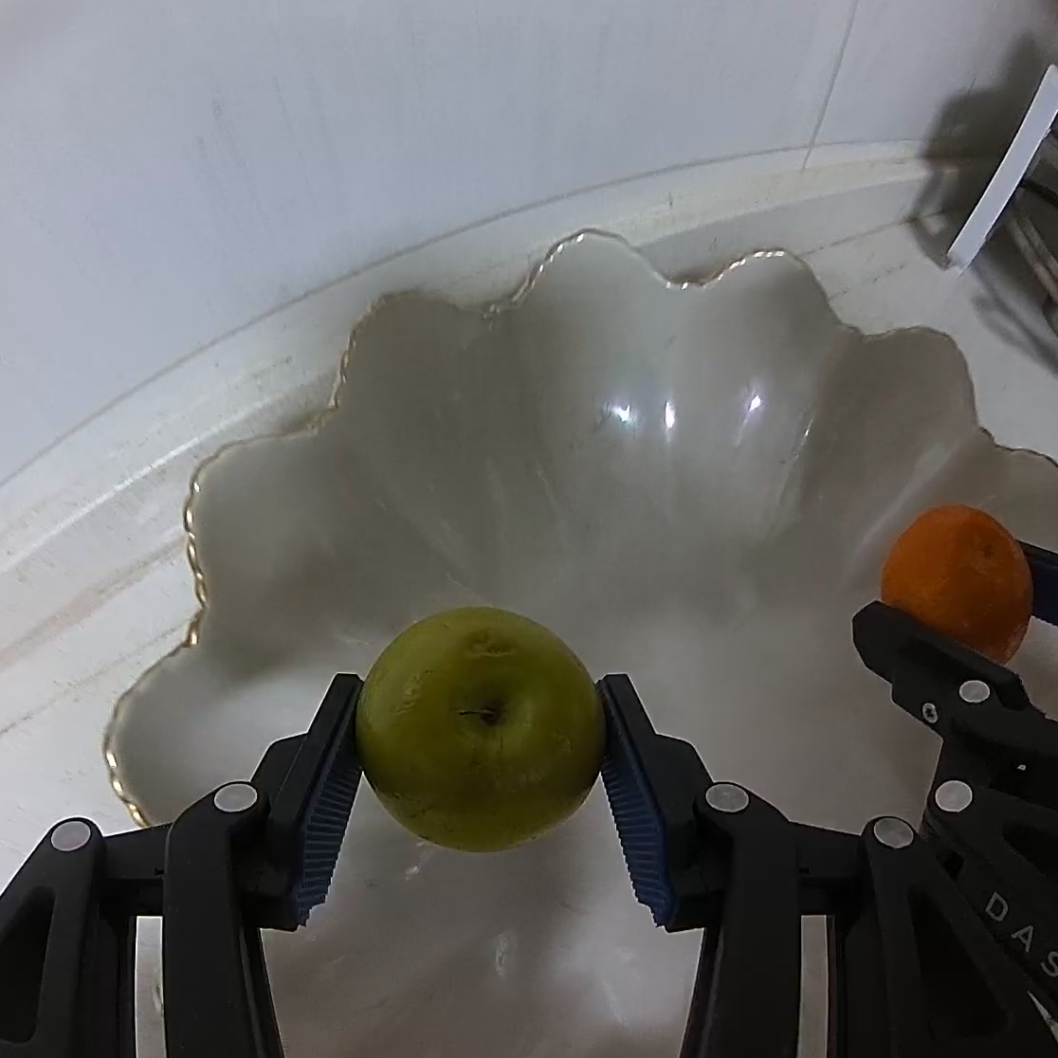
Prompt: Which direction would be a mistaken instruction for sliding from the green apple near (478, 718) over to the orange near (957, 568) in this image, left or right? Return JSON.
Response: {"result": "left"}

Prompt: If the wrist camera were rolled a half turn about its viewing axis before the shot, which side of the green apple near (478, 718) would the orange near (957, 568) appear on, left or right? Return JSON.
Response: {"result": "left"}

